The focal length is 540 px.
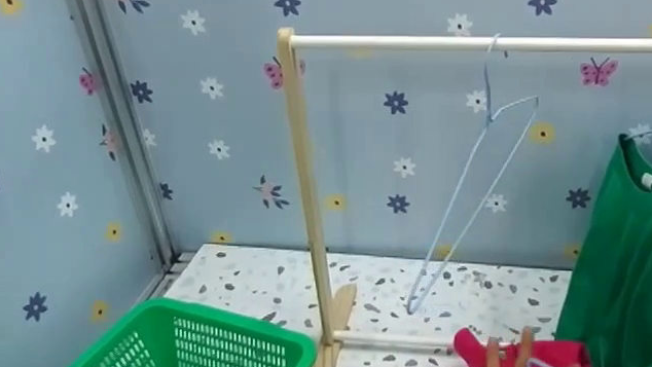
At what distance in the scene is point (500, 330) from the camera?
783mm

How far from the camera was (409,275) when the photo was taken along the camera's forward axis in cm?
90.4

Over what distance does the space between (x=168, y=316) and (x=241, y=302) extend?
0.526 feet

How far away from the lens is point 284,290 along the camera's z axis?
0.922m

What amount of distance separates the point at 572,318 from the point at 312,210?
0.388 m

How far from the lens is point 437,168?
2.818 ft

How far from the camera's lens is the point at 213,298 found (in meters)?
0.930

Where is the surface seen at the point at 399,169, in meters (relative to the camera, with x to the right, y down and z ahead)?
(0.120, -0.022, 0.875)

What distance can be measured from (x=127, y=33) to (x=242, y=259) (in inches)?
16.25

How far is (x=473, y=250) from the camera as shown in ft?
2.961

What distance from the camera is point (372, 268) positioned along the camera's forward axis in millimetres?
926

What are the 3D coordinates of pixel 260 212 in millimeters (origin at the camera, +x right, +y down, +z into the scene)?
(-111, 50, 997)

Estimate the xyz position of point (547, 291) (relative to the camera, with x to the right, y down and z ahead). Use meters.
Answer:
(0.354, 0.176, 0.833)

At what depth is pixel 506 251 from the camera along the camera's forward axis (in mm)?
889

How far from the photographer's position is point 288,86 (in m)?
0.588
